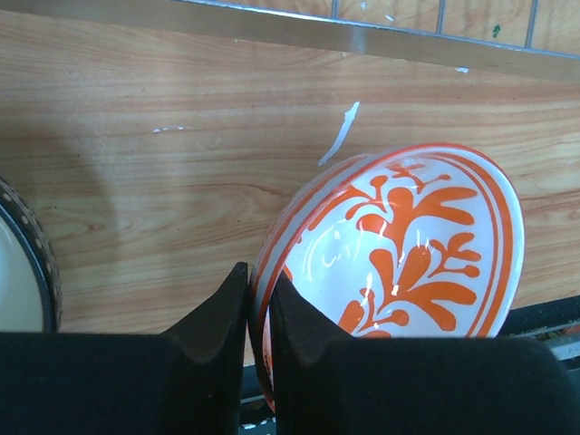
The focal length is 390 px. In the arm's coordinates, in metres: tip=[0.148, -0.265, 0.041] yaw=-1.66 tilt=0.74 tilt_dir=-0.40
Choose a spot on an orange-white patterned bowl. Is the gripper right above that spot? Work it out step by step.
Orange-white patterned bowl: pixel (394, 242)
Spot straight below the gripper: (238, 248)
Gap right in the image ~ 0.065 m
Gap up in the image ~ 0.006 m
Image right, in the arm's axes = (cos(yaw), sin(yaw)) = (cos(-1.66), sin(-1.66)) = (-0.089, -0.996)
Image up, in the arm's axes = (-sin(yaw), cos(yaw)) = (0.996, -0.089)
Move = gap right * image right + gap up * image up = 0.065 * (-0.089, -0.996) + 0.006 * (0.996, -0.089) = (0.000, -0.065) m
Target = tip + move = (0.148, -0.265) + (0.000, -0.065) = (0.148, -0.330) m
Length of the move = sqrt(0.000**2 + (-0.065)**2) = 0.065 m
Lined up (within 0.02 m)? 0.065 >= 0.02, so no
